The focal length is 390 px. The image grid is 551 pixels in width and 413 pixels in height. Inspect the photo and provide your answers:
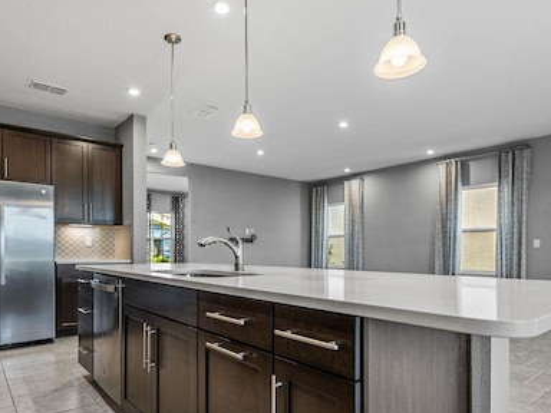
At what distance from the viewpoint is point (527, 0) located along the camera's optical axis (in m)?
2.98

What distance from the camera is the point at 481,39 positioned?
3.45 meters

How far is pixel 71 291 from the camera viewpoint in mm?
4442

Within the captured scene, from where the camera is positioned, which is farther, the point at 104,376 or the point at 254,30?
the point at 254,30

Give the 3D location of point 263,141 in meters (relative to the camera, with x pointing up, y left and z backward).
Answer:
(0.99, 0.22, -6.39)

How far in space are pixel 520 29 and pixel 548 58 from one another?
2.32 ft

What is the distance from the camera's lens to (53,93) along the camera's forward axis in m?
4.24

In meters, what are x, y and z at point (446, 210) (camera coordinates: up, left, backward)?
(-0.13, -2.98, -7.02)

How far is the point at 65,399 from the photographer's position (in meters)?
2.49

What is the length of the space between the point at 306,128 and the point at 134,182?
2.52 metres

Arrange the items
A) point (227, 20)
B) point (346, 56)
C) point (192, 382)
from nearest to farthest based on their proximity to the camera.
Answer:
point (192, 382)
point (227, 20)
point (346, 56)

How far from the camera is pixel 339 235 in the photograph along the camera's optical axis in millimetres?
9395

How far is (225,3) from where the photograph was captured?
288 cm

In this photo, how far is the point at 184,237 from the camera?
7336mm

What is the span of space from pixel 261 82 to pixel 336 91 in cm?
84

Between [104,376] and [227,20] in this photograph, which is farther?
[227,20]

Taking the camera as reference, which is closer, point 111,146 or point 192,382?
point 192,382

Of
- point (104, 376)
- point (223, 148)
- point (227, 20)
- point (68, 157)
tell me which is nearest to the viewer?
point (104, 376)

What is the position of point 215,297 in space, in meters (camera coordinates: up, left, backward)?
(-0.35, 0.23, -1.42)

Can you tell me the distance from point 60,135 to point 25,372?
9.09 ft

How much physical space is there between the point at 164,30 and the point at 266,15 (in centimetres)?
82

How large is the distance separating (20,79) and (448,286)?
4294 millimetres

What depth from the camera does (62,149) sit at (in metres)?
4.62
